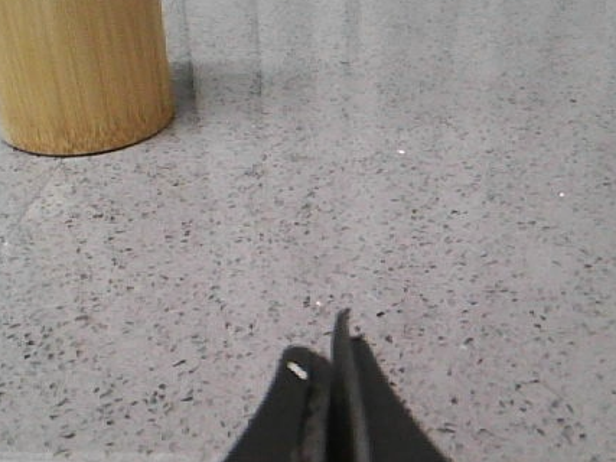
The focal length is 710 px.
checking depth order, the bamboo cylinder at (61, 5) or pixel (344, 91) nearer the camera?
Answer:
bamboo cylinder at (61, 5)
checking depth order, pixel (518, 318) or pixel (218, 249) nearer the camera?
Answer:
pixel (518, 318)
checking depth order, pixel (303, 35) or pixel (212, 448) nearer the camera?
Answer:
pixel (212, 448)
